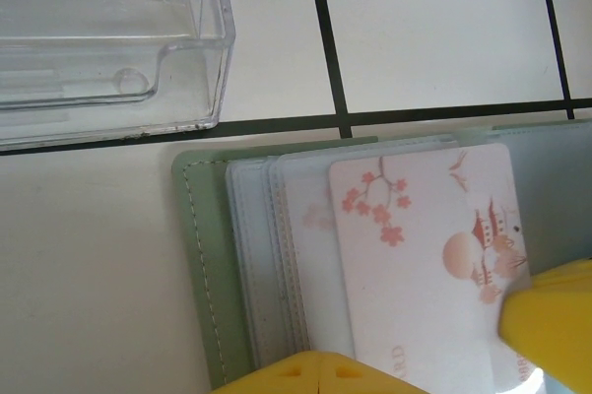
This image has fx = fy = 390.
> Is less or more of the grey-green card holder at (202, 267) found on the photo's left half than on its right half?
More
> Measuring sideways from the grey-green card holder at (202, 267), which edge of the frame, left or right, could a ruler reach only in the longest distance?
Right
